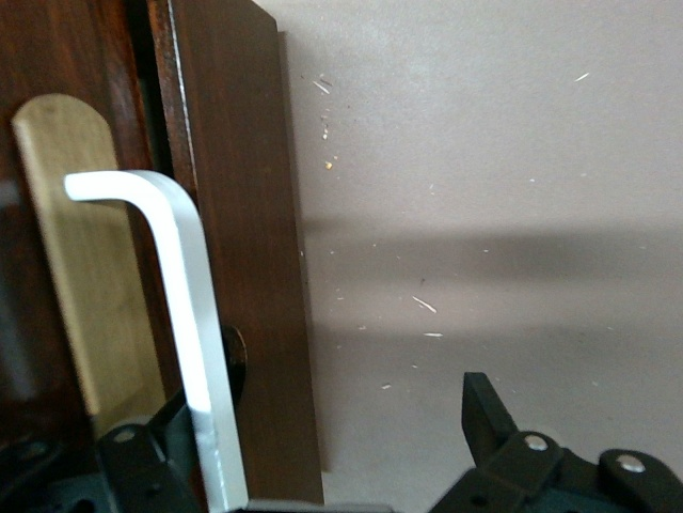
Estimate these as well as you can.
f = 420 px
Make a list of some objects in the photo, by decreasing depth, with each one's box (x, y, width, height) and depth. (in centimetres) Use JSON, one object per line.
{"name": "dark brown wooden cabinet", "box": [0, 0, 322, 501], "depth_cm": 14.8}
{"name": "light wooden strip", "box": [12, 94, 152, 340], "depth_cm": 12.1}
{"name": "silver metal handle", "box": [64, 171, 185, 342], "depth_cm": 11.2}

